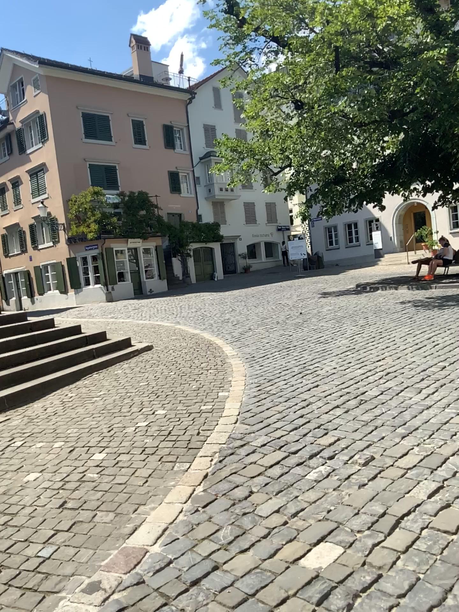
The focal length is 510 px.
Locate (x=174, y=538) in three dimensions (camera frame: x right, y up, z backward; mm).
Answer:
(-279, -1167, -2545)

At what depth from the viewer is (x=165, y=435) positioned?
4.03 metres

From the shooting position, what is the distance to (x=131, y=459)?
3.65 m

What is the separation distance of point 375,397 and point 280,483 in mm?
1500

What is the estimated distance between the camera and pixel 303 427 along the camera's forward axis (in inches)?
150

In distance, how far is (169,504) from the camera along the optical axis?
2.89m

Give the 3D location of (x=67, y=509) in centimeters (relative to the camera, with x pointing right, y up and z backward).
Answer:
(-95, -119, -295)

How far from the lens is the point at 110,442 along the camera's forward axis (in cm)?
405

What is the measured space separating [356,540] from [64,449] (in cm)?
248

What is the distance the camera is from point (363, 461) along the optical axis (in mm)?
3137

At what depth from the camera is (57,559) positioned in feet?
8.09

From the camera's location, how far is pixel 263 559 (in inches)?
89.8

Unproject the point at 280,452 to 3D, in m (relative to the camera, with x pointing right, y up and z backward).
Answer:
(0.33, -1.00, -3.46)

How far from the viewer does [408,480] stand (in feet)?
9.22

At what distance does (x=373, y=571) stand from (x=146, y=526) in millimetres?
1190
